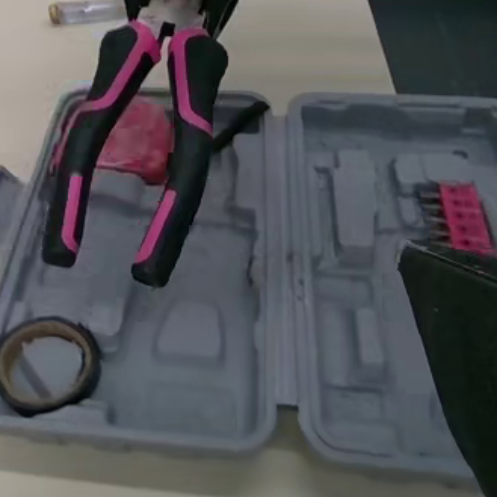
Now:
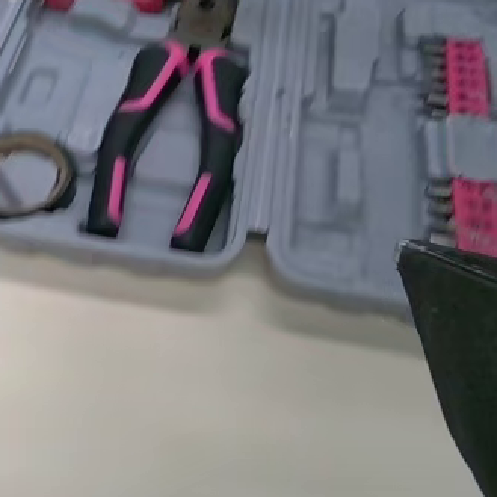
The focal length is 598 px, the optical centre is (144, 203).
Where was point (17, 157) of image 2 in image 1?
[40, 344]
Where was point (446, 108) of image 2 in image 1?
hidden
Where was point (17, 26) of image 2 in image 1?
[31, 209]
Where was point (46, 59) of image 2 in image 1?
hidden
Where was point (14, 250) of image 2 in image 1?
[45, 442]
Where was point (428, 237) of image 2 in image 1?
hidden
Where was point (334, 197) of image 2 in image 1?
[357, 357]
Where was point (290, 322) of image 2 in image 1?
out of view
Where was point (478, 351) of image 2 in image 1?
on the gripper
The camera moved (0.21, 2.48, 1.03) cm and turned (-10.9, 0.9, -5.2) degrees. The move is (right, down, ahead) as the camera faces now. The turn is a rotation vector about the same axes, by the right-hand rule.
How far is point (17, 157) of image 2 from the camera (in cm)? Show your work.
In image 1: (40, 344)
Lens distortion: small
With the camera's turn undone = (40, 344) rotated by (10.9, -0.9, 5.2) degrees = (26, 218)
Disparity in y = 218 - 157 = 61 px
Pixels from centre = 218 - 203 = 15 px
Depth = (focal length · move down - pixels from centre · move ahead) / disparity = (598 · 2.48 - 15 · 1.03) / 61 = (1483.04 - 15.45) / 61 = 1467.59 / 61 = 24.1 cm
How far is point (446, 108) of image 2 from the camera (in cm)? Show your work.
In image 1: hidden, so can't triangulate
Depth by eye ≈ 24.9 cm
